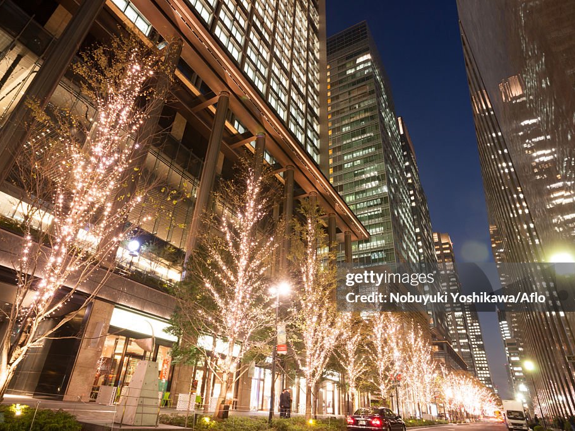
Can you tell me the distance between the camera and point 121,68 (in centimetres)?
1426

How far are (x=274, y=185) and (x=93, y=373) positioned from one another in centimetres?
2408

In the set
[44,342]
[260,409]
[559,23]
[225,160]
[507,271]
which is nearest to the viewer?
[559,23]

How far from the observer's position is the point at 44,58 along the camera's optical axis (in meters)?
19.8

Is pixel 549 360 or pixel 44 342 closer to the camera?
pixel 44 342

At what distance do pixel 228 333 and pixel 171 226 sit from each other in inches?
502

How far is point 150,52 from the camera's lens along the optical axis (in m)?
19.7

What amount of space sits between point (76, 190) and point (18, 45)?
16.4 metres

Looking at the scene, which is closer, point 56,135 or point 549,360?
point 56,135

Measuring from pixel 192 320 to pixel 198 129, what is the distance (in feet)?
66.3

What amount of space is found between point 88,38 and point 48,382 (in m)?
24.1

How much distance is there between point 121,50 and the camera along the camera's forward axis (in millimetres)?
15251

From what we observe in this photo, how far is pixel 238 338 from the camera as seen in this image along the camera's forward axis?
78.7 ft

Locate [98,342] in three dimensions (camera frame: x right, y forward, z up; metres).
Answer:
(-10.34, 17.18, -6.97)

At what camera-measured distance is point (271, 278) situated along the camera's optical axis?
82.8 feet

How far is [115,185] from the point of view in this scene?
43.8 feet

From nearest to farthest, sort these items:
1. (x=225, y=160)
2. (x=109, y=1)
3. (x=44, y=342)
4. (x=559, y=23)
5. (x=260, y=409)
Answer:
(x=559, y=23) → (x=44, y=342) → (x=109, y=1) → (x=260, y=409) → (x=225, y=160)

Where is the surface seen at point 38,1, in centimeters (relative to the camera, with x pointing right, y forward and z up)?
(-1650, 2060, 1414)

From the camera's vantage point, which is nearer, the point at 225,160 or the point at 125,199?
the point at 125,199

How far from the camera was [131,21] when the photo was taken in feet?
82.1

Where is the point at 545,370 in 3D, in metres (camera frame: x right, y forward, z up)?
(34.81, 45.29, -20.93)

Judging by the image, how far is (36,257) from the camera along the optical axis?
871 cm

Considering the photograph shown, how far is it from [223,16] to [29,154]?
87.0 feet
